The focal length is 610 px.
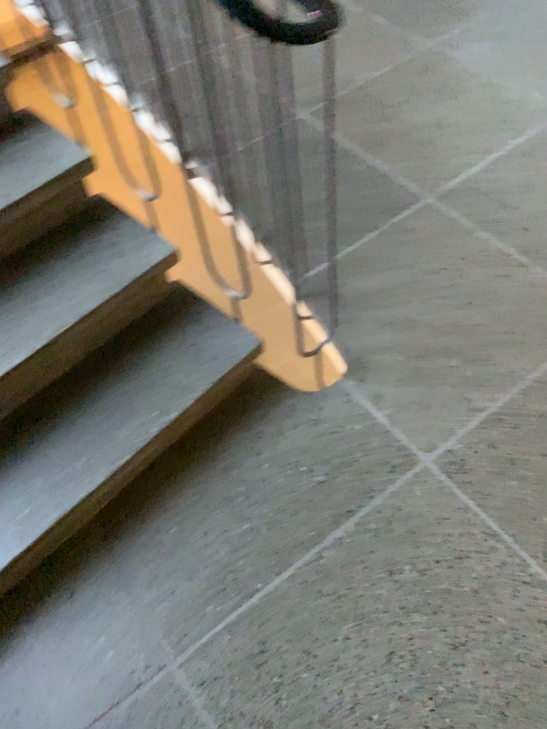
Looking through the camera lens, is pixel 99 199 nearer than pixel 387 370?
No

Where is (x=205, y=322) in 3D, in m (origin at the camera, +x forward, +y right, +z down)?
(1.64, -0.18, -0.10)

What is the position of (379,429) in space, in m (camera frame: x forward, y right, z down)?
(1.54, 0.27, 0.18)

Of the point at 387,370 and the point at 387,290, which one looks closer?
the point at 387,370

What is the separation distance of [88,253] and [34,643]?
3.09 feet

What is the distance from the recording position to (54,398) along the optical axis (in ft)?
5.03

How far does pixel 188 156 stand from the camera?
2369mm

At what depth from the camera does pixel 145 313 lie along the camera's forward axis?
1674mm

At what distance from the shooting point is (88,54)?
2.79 m

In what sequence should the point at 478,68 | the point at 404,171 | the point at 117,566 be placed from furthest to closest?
the point at 478,68, the point at 404,171, the point at 117,566

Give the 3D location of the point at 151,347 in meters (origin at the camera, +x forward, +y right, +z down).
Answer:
(1.60, -0.32, -0.03)

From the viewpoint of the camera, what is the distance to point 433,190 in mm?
2057

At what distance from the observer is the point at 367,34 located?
2693 mm

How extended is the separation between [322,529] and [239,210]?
1008mm

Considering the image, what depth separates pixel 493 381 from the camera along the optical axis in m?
1.58

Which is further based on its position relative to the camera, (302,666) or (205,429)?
(205,429)

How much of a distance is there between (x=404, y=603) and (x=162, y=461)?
664 millimetres

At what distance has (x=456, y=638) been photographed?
1.24 meters

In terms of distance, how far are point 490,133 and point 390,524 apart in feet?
5.00

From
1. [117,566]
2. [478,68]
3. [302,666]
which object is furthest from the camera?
[478,68]

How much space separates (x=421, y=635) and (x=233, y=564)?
0.43m

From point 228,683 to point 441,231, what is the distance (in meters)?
1.42

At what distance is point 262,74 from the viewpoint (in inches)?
103
